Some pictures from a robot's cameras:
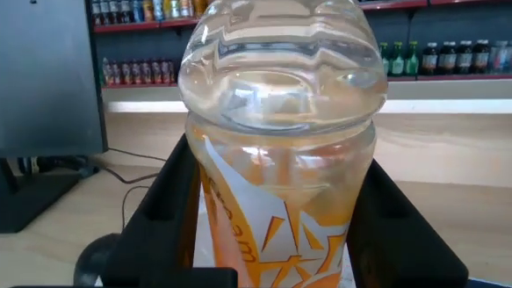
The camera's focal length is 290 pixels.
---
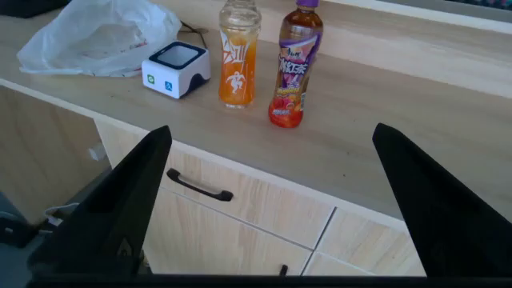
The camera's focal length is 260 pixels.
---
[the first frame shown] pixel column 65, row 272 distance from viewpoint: 365 millimeters
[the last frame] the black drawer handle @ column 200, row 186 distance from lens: 478 millimeters
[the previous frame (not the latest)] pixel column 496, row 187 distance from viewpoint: 498 millimeters
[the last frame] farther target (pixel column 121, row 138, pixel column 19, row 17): pixel column 19, row 17
